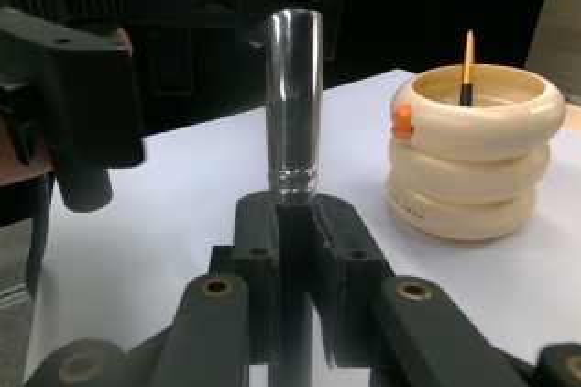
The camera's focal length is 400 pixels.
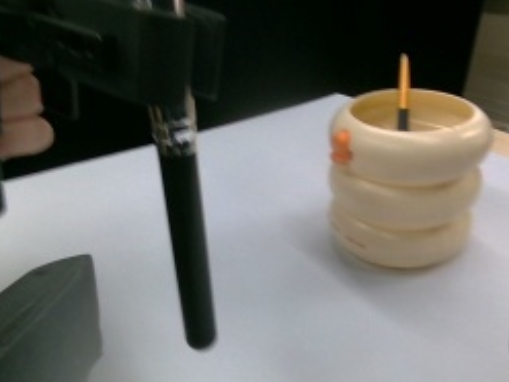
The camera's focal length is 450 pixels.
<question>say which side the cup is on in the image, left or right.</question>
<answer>right</answer>
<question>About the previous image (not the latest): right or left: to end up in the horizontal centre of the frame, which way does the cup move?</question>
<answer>left</answer>
